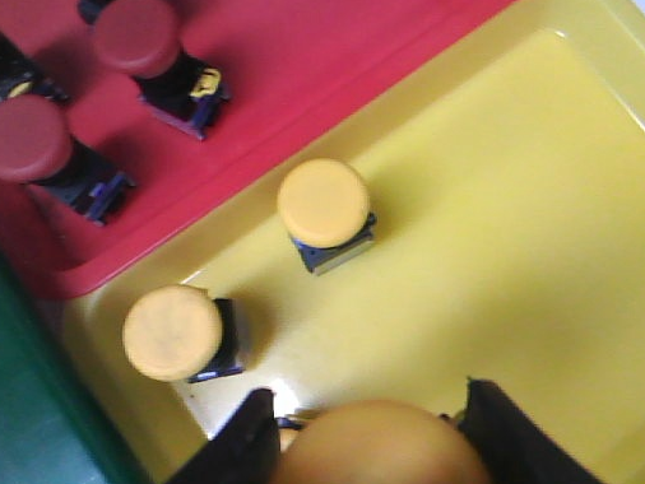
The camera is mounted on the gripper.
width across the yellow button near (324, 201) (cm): 4
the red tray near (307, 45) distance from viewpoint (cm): 35
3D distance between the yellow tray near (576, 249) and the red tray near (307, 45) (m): 0.18
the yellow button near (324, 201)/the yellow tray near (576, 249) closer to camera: yellow button
